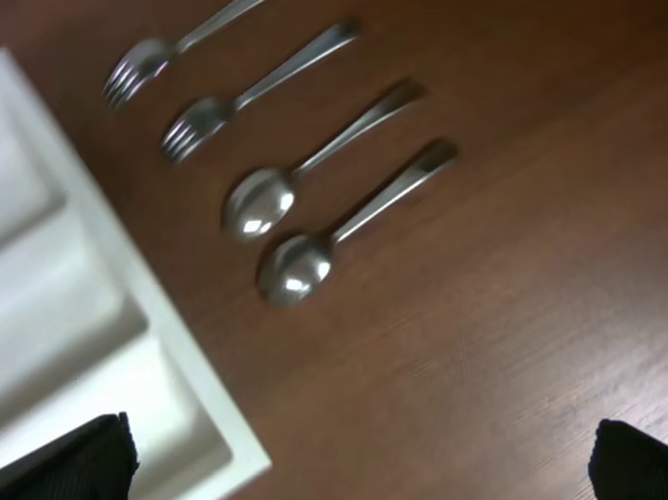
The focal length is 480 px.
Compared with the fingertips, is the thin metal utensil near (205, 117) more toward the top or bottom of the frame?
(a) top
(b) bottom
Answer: a
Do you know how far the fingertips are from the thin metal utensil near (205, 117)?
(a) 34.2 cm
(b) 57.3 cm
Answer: a
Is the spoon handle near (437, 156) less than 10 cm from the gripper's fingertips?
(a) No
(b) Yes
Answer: a
